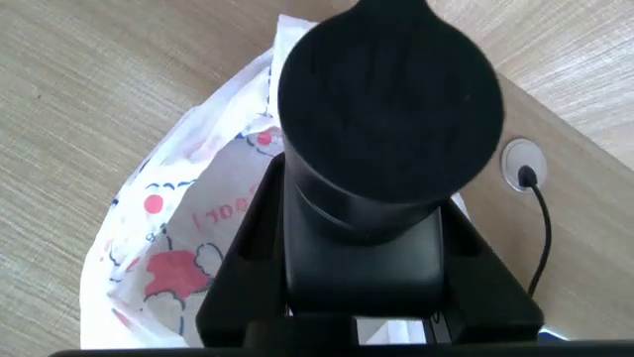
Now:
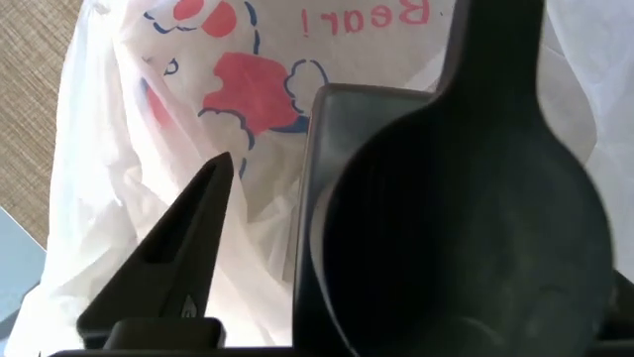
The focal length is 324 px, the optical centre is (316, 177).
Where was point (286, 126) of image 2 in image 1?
[202, 287]
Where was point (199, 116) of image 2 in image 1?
[145, 302]
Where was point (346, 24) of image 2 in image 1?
[222, 214]
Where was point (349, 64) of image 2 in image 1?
[231, 237]
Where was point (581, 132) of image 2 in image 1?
hidden
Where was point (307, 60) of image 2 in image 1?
[204, 244]
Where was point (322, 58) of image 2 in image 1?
[213, 238]
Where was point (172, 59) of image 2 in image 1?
hidden
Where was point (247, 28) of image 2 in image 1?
[160, 237]
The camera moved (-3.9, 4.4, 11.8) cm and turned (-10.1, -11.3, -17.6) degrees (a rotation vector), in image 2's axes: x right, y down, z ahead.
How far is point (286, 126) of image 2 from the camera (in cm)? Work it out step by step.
In image 1: (202, 287)
Lens distortion: small
Without the rotation = (202, 287) rotated by (10.1, 11.3, 17.6) degrees = (255, 196)
Parallax in y = 196 − 126 = 70 px
Pixels from centre = 196 − 177 = 19 px
Depth = (focal length × move down − pixels from centre × move ahead) / parallax = (324 × 4.4 − 19 × 11.8) / 70 = (1425.6 − 224.2) / 70 = 1201.4 / 70 = 17.2 cm
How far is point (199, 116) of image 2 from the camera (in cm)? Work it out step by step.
In image 1: (145, 302)
Lens distortion: small
Without the rotation = (145, 302) rotated by (10.1, 11.3, 17.6) degrees = (206, 192)
Parallax in y = 192 − 116 = 76 px
Pixels from centre = 192 − 177 = 15 px
Depth = (focal length × move down − pixels from centre × move ahead) / parallax = (324 × 4.4 − 15 × 11.8) / 76 = (1425.6 − 177) / 76 = 1248.6 / 76 = 16.4 cm
